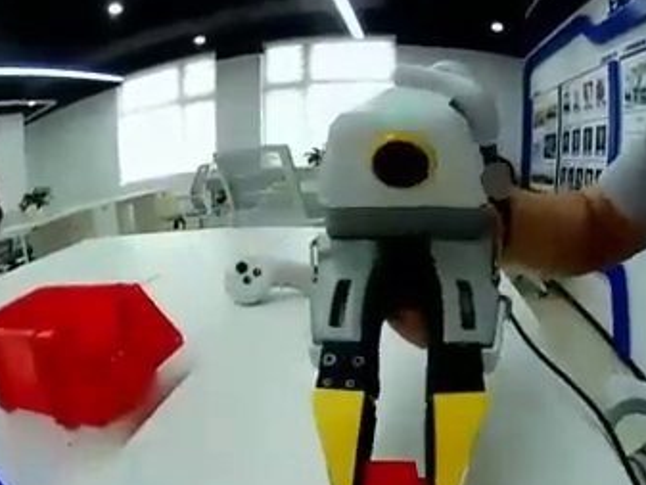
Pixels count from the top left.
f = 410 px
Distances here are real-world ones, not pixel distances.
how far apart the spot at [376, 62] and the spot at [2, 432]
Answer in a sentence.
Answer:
The vector from the spot at [376, 62] to the spot at [2, 432] has a length of 4.292 m.
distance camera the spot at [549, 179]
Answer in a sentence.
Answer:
Relative to the camera, the spot at [549, 179] sits at a depth of 3.111 m.
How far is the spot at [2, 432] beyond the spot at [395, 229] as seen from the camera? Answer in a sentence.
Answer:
Behind the spot at [395, 229], at a greater camera distance, sits the spot at [2, 432], by 0.040 m.
